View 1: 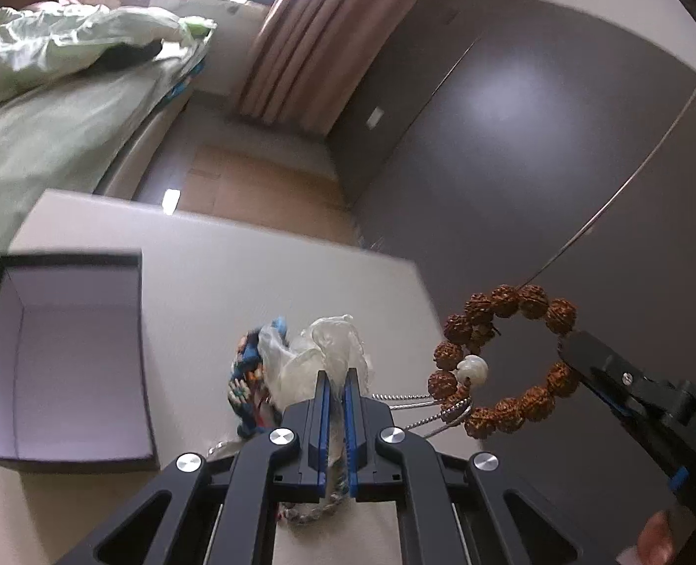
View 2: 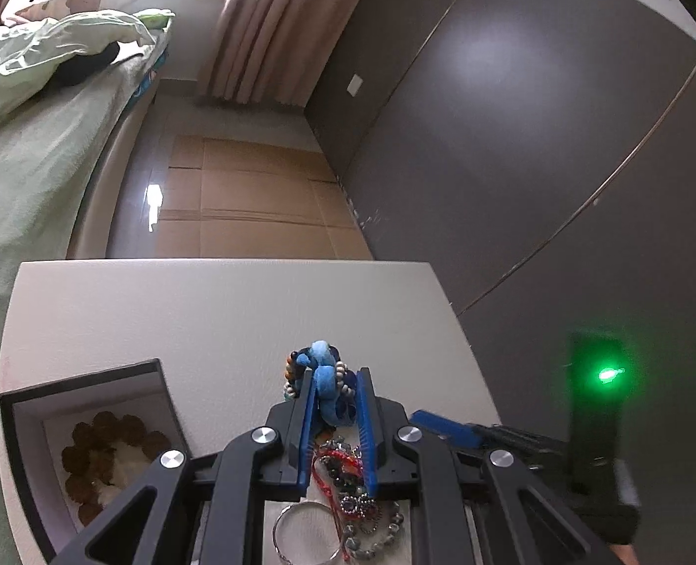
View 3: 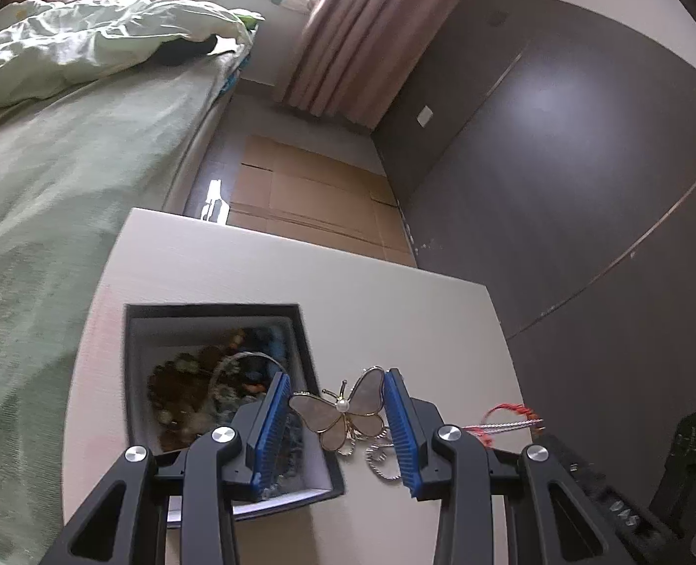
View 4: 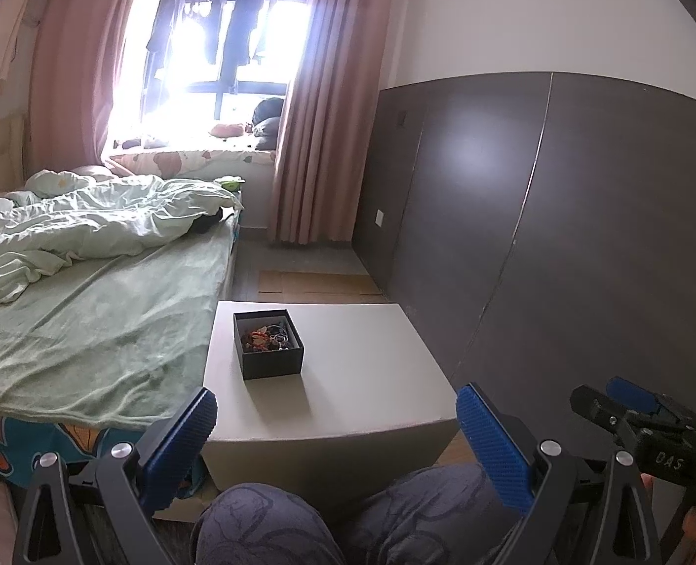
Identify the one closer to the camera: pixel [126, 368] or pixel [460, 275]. Pixel [126, 368].
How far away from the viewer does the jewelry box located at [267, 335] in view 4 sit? 536 millimeters.
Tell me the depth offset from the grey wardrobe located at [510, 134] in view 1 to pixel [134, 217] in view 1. -427 millimeters.
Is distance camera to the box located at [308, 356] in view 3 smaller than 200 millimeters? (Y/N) Y.
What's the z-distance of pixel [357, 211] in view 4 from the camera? 2158 millimeters.
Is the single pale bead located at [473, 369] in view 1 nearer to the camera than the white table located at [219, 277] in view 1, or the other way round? The single pale bead.
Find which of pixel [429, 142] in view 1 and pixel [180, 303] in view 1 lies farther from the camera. Pixel [429, 142] in view 1.
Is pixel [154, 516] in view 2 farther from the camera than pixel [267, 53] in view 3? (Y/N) N.
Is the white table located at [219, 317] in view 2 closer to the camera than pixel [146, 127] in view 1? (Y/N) Y.
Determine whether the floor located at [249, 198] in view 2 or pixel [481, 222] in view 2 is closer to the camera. Pixel [481, 222] in view 2.
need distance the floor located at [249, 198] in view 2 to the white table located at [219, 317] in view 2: 835 millimeters.
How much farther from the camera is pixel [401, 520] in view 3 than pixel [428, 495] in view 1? 125 millimeters.
